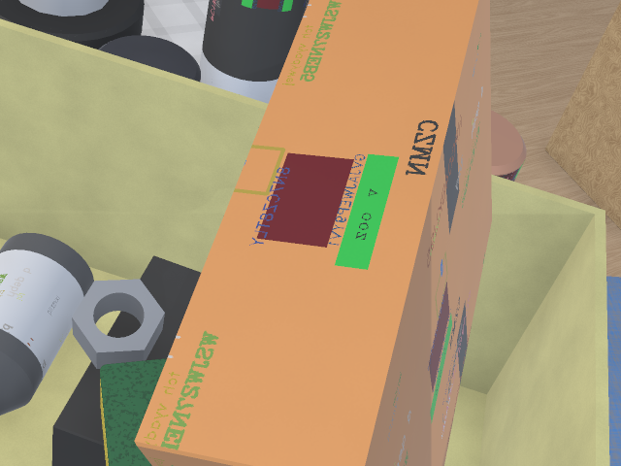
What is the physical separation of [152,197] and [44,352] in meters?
0.111

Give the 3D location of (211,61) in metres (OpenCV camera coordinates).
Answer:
(-0.079, -0.136, 0.721)

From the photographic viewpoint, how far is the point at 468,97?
32.1 centimetres

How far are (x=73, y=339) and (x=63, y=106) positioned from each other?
0.144m

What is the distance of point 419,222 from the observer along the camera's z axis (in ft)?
0.867

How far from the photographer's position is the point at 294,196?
278 millimetres

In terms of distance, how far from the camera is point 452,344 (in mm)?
363

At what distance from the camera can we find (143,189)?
541 millimetres

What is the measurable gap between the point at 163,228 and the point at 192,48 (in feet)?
0.956

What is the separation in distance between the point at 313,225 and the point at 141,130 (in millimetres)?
265

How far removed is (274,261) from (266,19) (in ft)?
1.468

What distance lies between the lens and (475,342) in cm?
56.3

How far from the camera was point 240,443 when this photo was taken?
0.762ft

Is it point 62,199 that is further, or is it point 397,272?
point 62,199

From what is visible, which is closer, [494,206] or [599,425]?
[599,425]

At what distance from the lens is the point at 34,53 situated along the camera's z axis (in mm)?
492

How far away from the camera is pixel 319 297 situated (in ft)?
0.836

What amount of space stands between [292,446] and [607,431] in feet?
0.651

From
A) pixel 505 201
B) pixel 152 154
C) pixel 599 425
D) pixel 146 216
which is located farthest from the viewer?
pixel 146 216

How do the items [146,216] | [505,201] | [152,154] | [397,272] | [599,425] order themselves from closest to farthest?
[397,272], [599,425], [505,201], [152,154], [146,216]

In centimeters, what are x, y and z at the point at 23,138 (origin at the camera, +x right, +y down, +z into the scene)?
(-16.9, -5.6, 53.5)

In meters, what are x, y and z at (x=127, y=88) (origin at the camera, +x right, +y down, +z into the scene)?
(-0.099, -0.078, 0.493)

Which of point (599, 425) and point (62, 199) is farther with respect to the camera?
point (62, 199)
